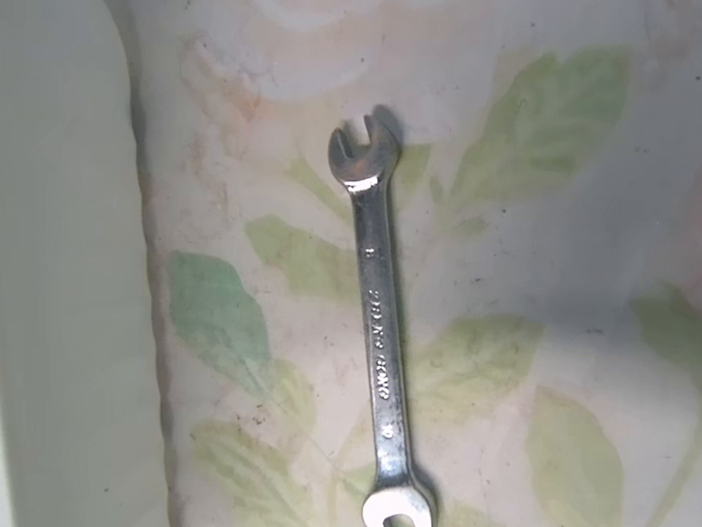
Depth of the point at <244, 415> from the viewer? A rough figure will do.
0.18 meters
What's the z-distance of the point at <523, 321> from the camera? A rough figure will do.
0.15 meters
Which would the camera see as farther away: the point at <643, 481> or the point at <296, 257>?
The point at <296, 257>
